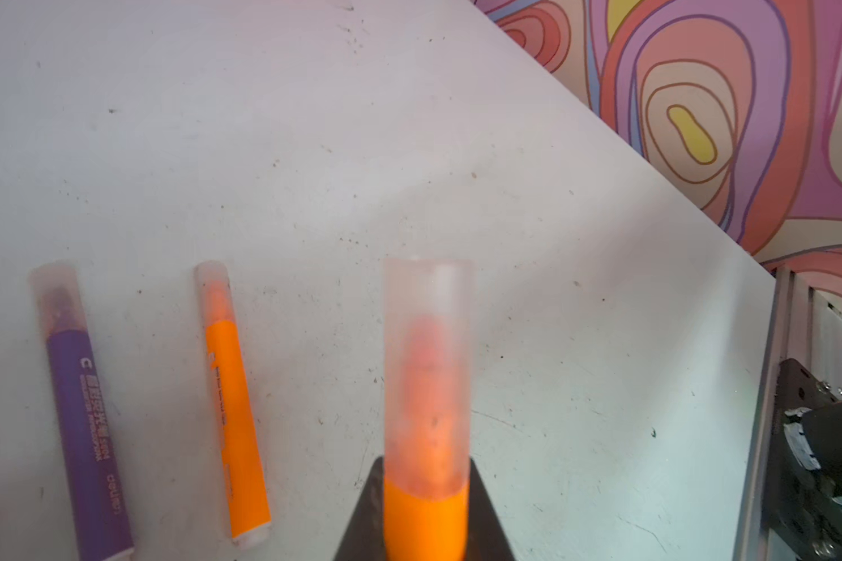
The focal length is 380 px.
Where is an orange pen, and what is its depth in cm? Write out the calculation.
Position in the image: (243, 475)
Endpoints: (213, 261), (253, 546)
Apparent size = sqrt((253 - 213)**2 + (546 - 261)**2) = 288 px
Actual size ~ 14.1 cm
Distance = focal length * actual size / apparent size = 380 * 14.1 / 288 = 18.6 cm
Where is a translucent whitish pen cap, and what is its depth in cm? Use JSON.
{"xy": [55, 284], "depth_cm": 18.8}
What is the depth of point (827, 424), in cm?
29.8
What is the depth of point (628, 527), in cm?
23.2
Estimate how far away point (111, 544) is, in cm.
14.4
